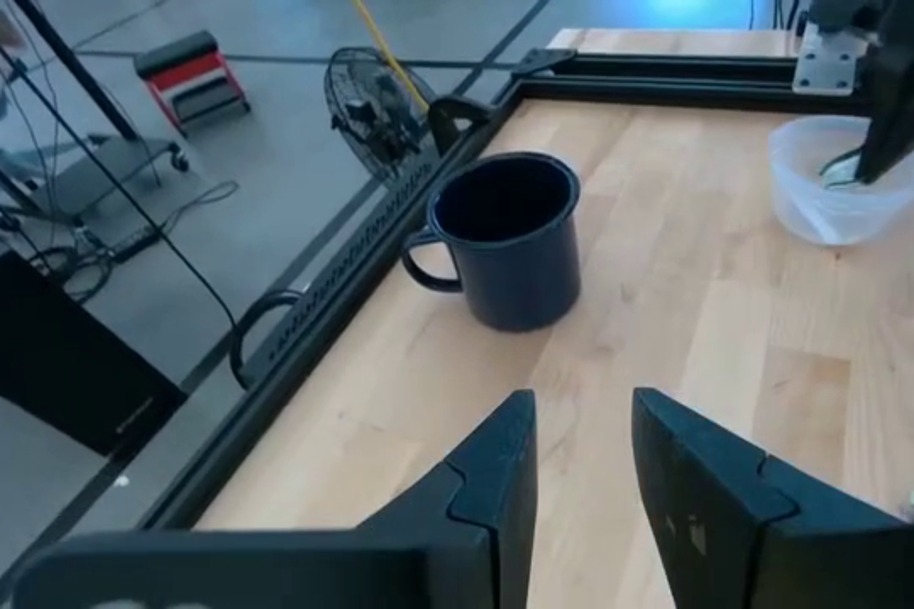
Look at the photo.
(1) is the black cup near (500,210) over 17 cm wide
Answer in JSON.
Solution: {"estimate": false}
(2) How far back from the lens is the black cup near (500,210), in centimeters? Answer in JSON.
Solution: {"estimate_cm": 40.5}
